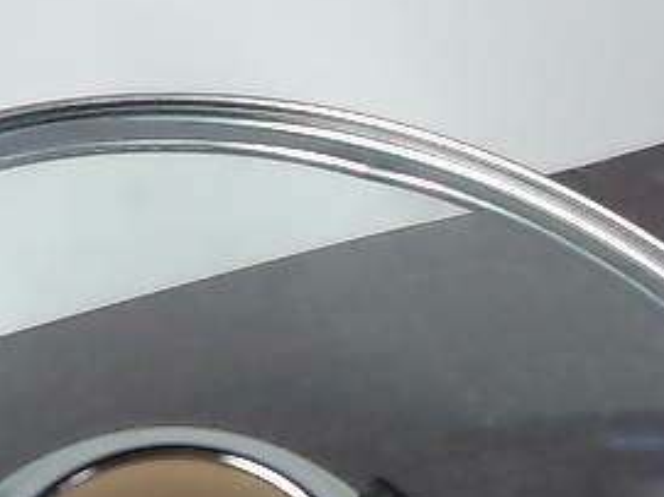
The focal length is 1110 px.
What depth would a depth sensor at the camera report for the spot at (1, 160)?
17.4cm.
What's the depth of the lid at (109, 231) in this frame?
83.7cm.
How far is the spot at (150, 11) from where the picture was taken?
75.5cm.
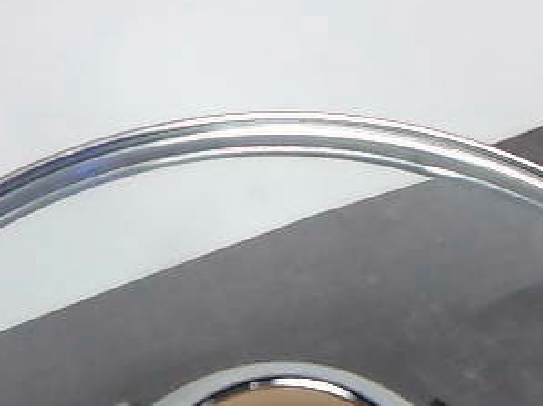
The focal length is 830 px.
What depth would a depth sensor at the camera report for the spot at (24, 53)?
68.9cm.
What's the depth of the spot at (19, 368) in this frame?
75.5cm.
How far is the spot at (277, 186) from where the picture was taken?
84.8cm.
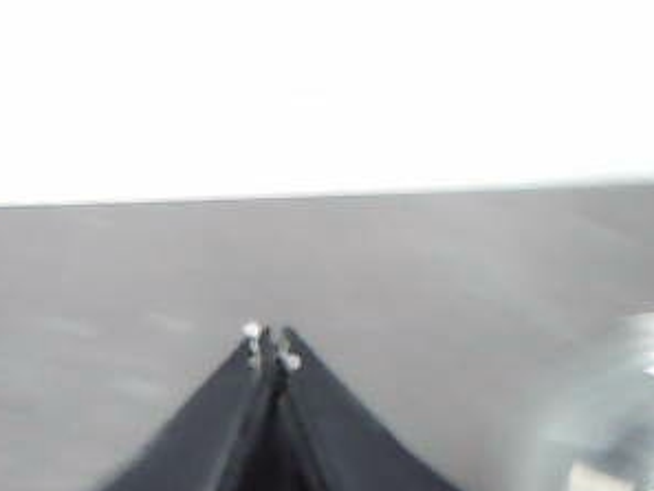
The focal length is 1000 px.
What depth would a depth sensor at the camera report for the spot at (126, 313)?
65.9cm.
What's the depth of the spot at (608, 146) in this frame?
87.9cm.
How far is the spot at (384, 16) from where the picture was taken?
81.4cm.
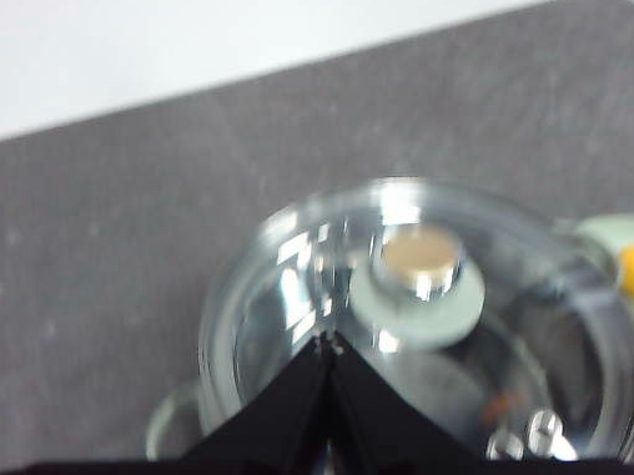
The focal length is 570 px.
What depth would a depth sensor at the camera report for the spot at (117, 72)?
71.6cm.
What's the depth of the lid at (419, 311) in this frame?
27.4cm.
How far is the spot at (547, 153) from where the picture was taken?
63.3cm.
